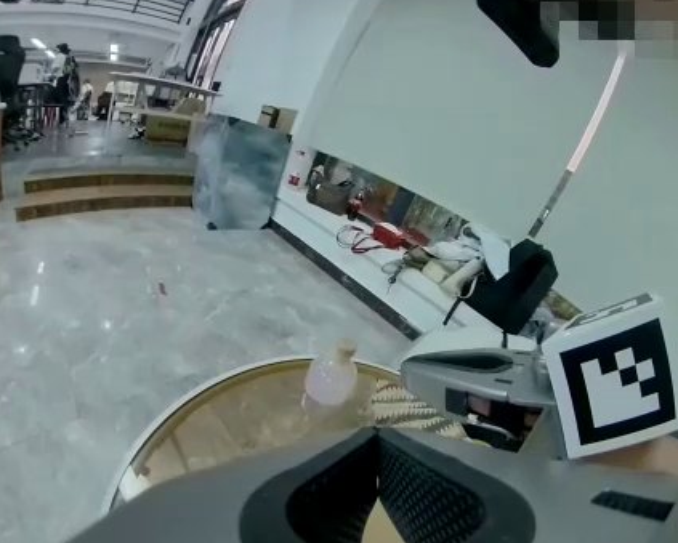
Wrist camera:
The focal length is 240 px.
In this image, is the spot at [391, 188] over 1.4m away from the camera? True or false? True
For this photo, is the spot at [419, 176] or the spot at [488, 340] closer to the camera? The spot at [488, 340]
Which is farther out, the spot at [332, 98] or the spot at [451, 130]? The spot at [332, 98]
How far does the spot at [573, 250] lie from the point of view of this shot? 0.93m
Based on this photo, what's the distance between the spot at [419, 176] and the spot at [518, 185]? 0.59m
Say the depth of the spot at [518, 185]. 1.09m
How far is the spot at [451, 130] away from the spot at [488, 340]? 1.21m
